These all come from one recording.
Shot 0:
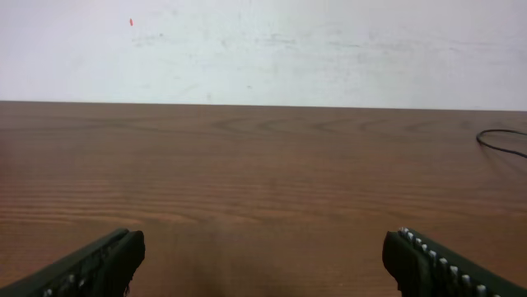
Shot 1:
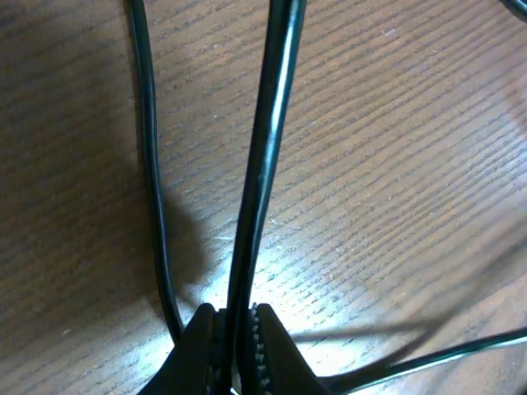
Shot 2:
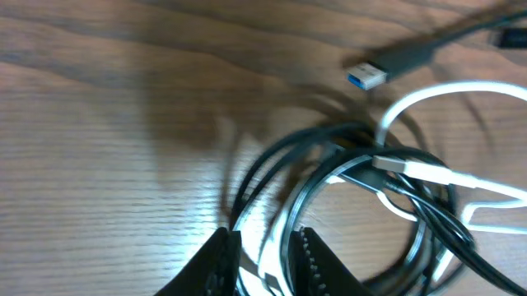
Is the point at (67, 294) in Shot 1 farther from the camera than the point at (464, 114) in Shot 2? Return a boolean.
false
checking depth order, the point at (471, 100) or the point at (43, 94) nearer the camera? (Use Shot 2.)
point at (43, 94)
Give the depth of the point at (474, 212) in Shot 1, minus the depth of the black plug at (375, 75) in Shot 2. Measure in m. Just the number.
0.037
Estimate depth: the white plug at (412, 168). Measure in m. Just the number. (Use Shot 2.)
0.104
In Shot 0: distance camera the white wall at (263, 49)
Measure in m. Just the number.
0.543
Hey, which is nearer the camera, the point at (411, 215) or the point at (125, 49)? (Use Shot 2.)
point at (125, 49)
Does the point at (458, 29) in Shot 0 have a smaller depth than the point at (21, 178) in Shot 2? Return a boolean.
false
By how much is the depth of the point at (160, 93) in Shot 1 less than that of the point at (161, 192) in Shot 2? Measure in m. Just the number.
0.022
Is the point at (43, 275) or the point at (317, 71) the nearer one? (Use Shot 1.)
point at (43, 275)
